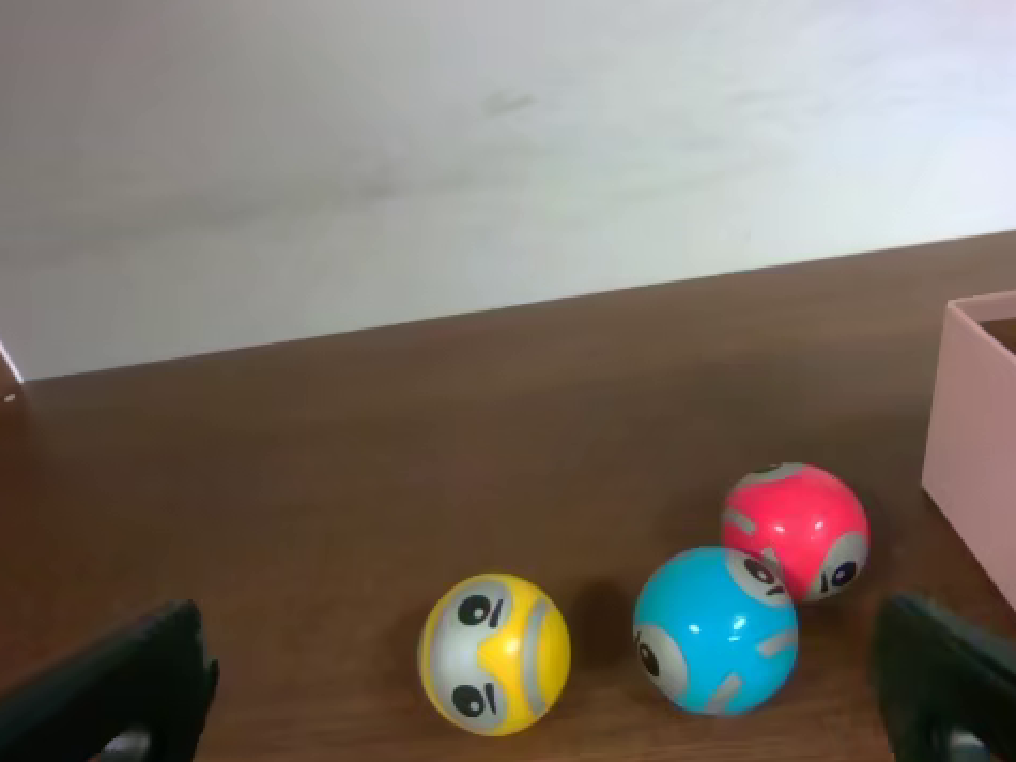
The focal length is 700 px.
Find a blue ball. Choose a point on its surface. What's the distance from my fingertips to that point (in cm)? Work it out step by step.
Where the fingertips would meet: pixel (541, 633), depth: about 9.5 cm
Blue ball: pixel (713, 632), depth: about 23.3 cm
Ahead = object depth - fingertip depth = 23.3 - 9.5 = 13.8 cm
Right of the fingertips: about 5.6 cm
Down from the fingertips: about 4.9 cm
Distance = sqrt(ahead^2 + right^2 + down^2) = sqrt(13.8^2 + 5.6^2 + 4.9^2) = 15.7 cm
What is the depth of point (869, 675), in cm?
26.3
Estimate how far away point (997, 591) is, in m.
0.284
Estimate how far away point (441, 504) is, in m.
0.399
